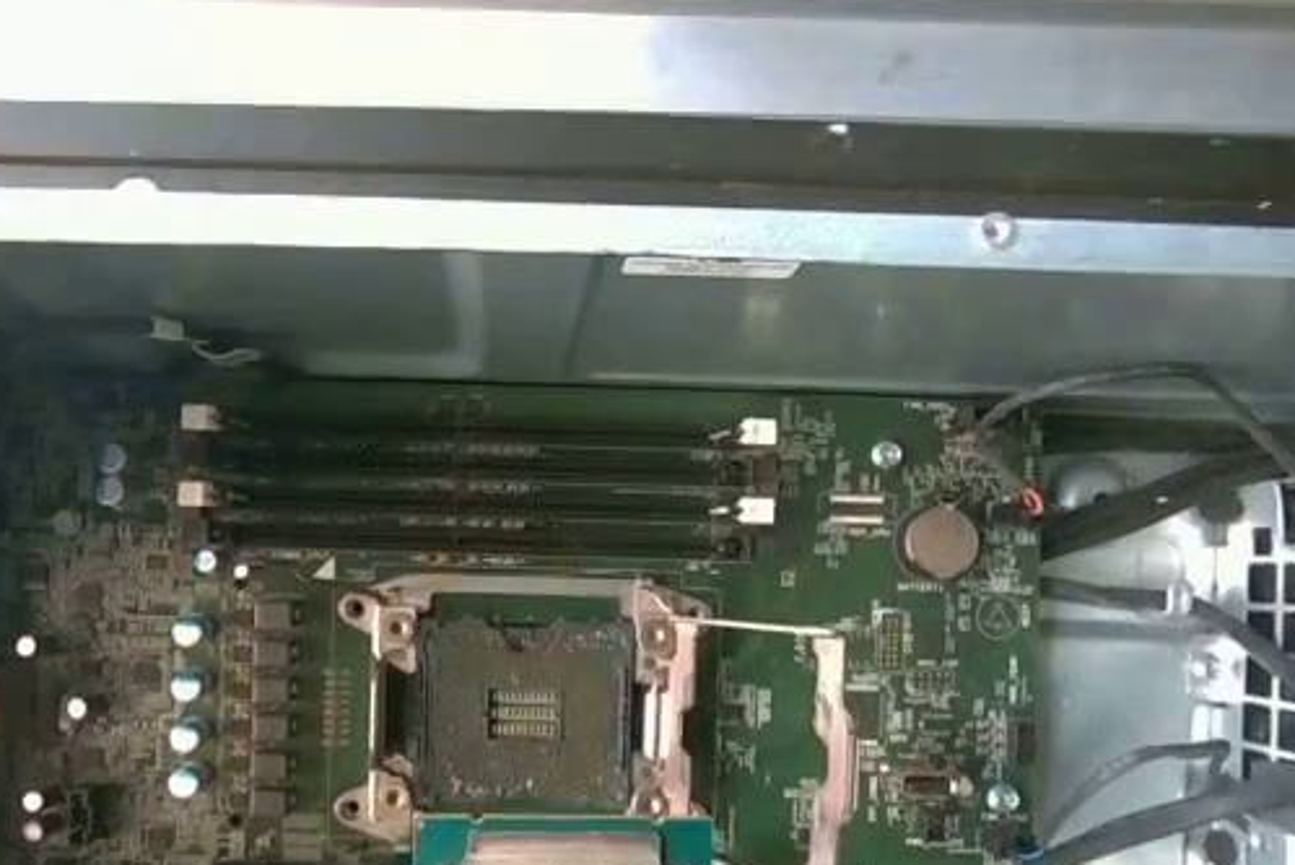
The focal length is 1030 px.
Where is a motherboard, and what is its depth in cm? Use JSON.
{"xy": [323, 614], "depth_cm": 28.9}
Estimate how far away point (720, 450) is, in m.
0.28
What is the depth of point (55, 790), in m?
0.28
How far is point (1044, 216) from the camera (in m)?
0.14
